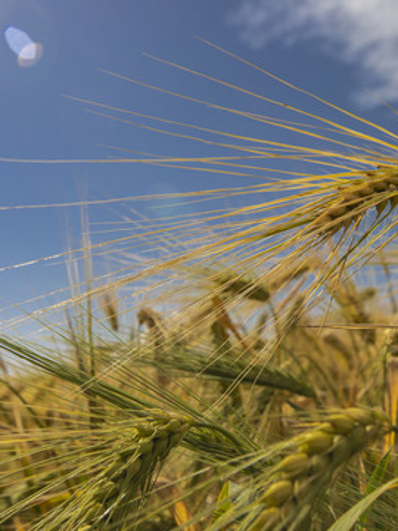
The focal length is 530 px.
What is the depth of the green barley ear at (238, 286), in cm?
50.2
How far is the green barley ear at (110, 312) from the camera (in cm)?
50.5
